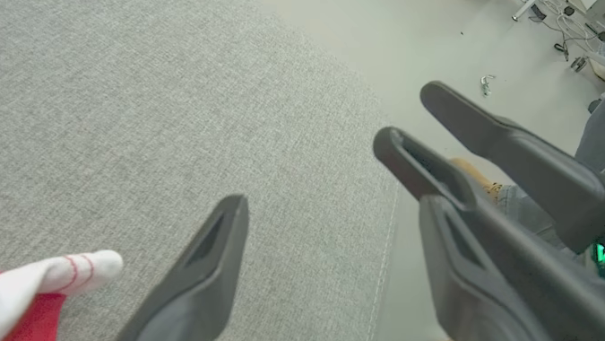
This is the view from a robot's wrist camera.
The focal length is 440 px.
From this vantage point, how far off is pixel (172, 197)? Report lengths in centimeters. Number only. 21.0
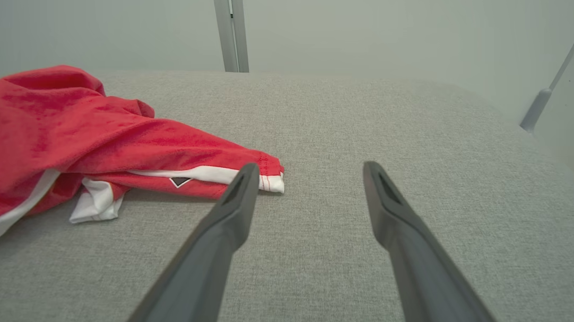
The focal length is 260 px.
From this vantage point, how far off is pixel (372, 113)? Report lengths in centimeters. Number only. 34.1
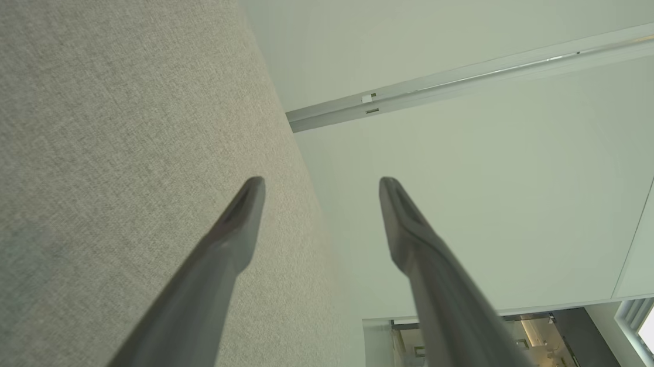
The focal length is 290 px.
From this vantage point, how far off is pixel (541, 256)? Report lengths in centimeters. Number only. 99.6
